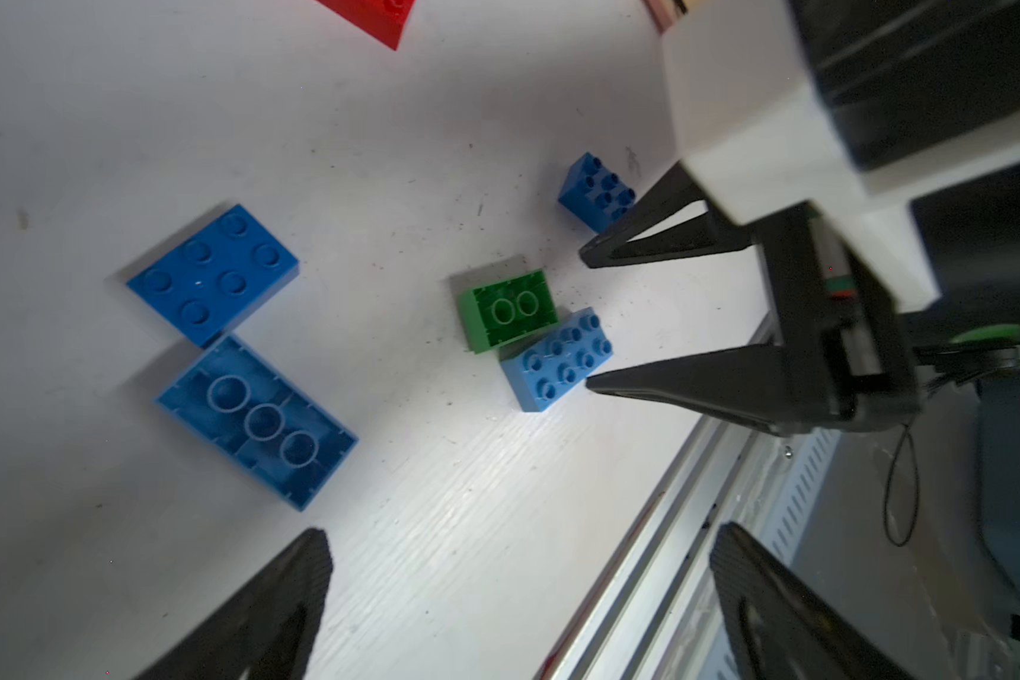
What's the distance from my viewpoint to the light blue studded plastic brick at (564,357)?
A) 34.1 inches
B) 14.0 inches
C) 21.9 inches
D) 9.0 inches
D) 9.0 inches
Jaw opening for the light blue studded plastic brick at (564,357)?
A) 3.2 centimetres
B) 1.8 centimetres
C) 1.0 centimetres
A) 3.2 centimetres
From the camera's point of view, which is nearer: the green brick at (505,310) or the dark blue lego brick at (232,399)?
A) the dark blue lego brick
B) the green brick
A) the dark blue lego brick
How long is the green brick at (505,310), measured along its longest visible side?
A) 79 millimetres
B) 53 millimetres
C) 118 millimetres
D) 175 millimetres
B) 53 millimetres
